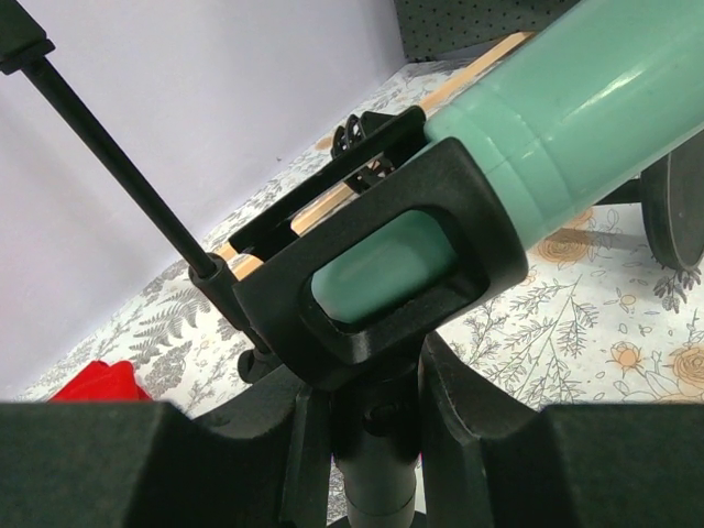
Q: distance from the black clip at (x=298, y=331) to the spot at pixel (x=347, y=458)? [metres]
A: Around 0.048 m
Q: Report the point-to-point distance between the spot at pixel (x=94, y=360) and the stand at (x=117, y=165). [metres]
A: Around 0.375 m
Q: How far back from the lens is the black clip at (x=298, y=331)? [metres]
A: Around 0.079 m
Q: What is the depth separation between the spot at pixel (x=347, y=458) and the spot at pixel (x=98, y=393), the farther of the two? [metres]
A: Around 0.331 m
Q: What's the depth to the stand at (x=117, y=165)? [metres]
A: Around 0.213 m
